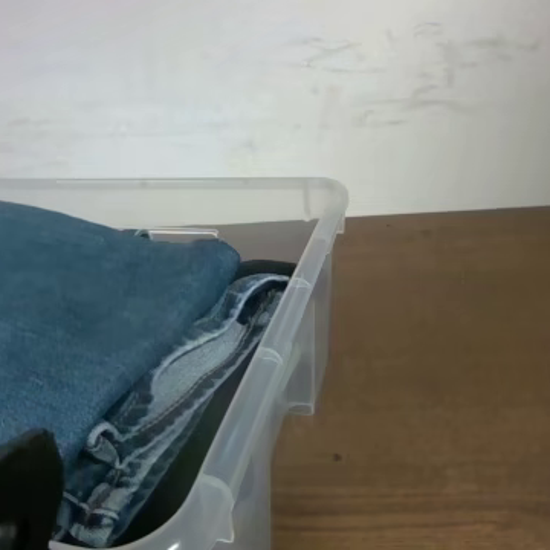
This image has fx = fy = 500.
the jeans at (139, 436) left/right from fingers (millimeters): left: 65
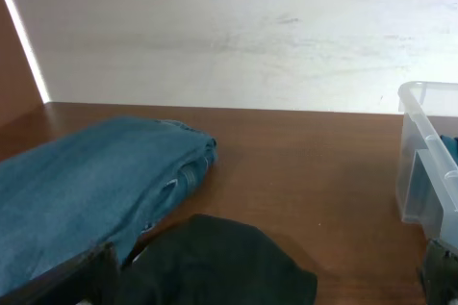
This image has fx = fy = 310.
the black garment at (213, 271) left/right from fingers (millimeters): left: 47
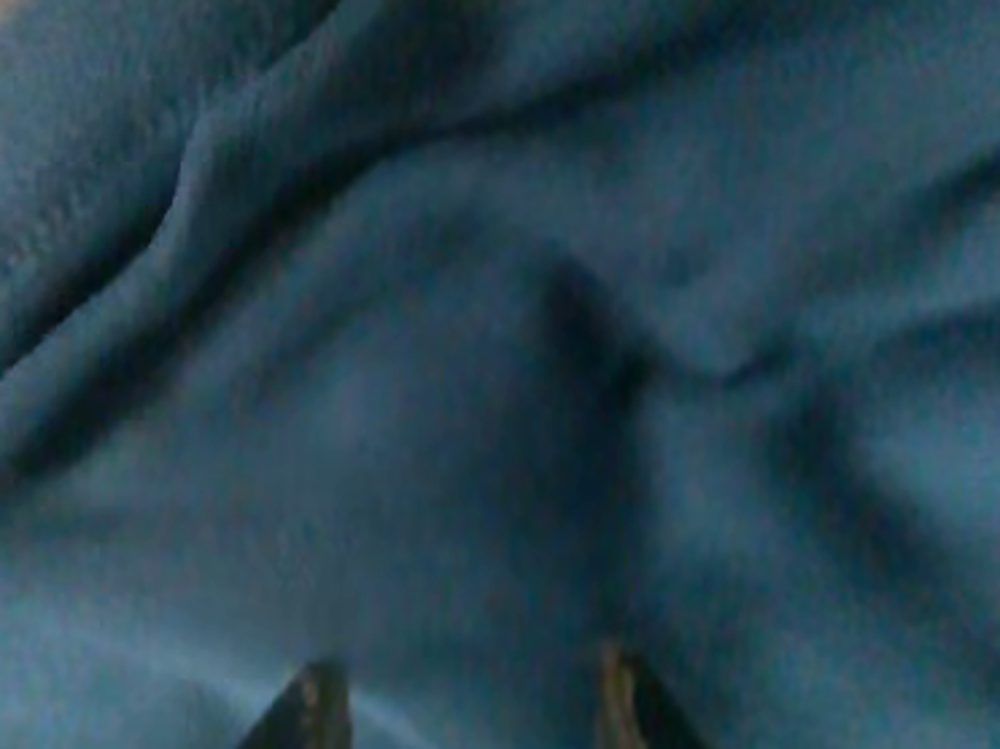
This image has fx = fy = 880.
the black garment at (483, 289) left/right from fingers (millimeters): right: 8
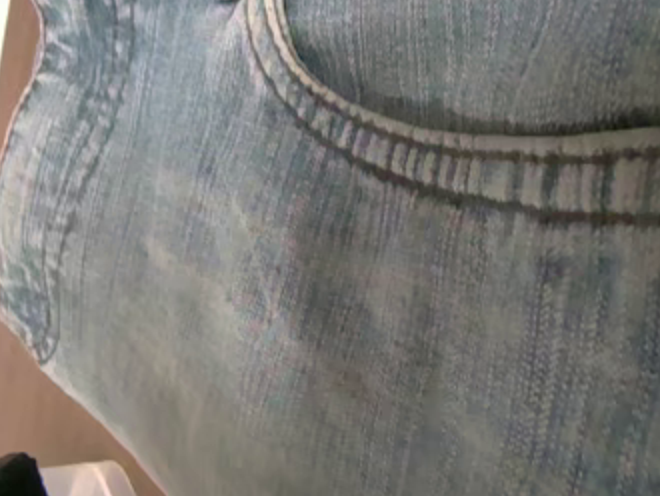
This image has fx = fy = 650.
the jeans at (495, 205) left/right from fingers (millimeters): right: 20
